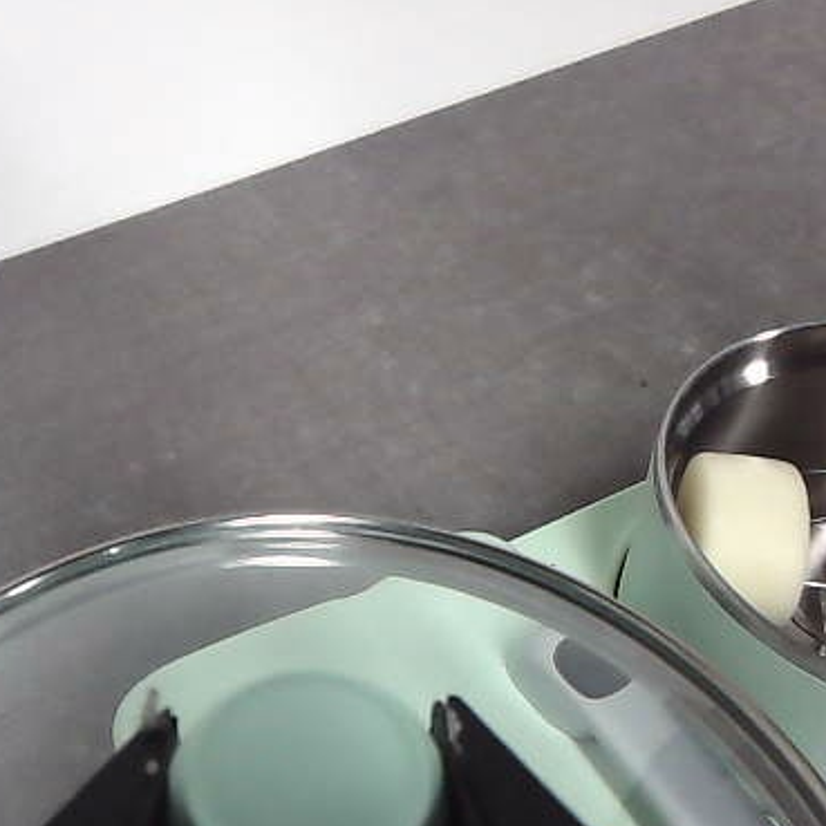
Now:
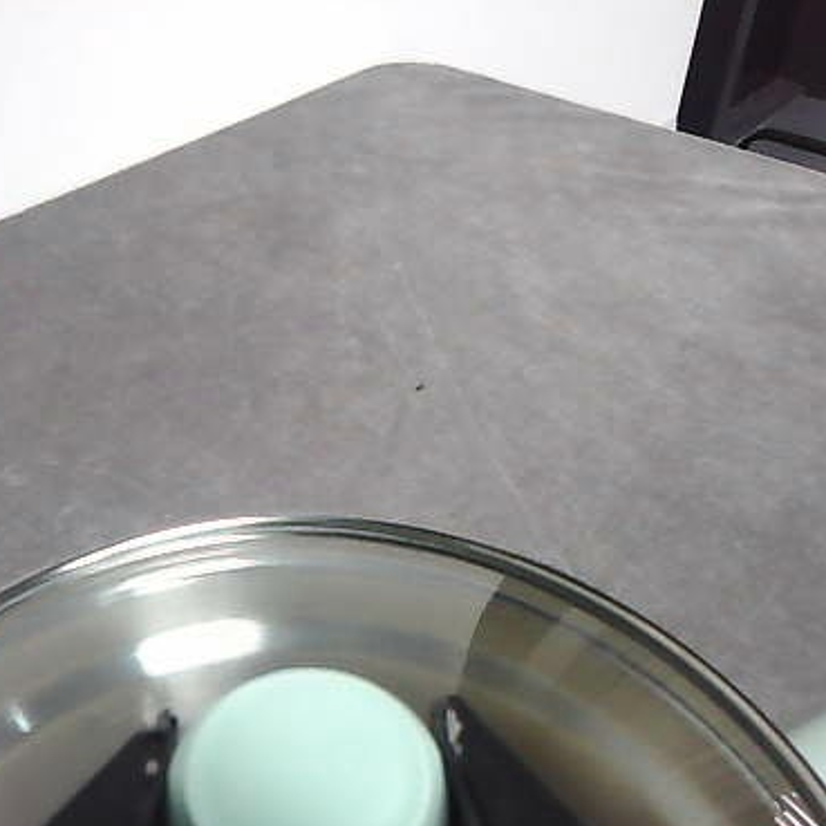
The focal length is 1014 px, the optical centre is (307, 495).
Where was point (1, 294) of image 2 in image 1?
[611, 113]
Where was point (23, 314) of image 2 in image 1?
[628, 132]
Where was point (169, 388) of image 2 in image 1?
[740, 209]
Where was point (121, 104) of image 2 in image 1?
out of view
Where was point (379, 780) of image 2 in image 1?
moved
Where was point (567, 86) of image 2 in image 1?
out of view
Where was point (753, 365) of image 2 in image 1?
out of view
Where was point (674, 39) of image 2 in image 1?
out of view
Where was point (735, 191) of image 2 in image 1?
out of view
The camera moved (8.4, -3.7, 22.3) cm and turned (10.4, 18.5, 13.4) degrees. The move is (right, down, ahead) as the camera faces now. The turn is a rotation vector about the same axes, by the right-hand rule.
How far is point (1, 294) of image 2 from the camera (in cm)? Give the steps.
In image 1: (611, 113)
Lens distortion: small
With the camera's turn undone = (611, 113) rotated by (-10.4, -18.5, -13.4) degrees = (203, 302)
Shift in x = 203 - 1 = 202 px
Pixels from centre = 203 - 307 = -104 px
Depth = (focal length * move right - pixels from centre * move ahead) / shift = (1014 * 8.4 - (-104) * 22.3) / 202 = (8517.6 - (-2319.2)) / 202 = 10836.8 / 202 = 53.6 cm
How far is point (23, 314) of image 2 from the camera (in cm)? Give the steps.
In image 1: (628, 132)
Lens distortion: small
With the camera's turn undone = (628, 132) rotated by (-10.4, -18.5, -13.4) degrees = (222, 316)
Shift in x = 222 - 23 = 199 px
Pixels from centre = 222 - 307 = -85 px
Depth = (focal length * move right - pixels from centre * move ahead) / shift = (1014 * 8.4 - (-85) * 22.3) / 199 = (8517.6 - (-1895.5)) / 199 = 10413.1 / 199 = 52.3 cm
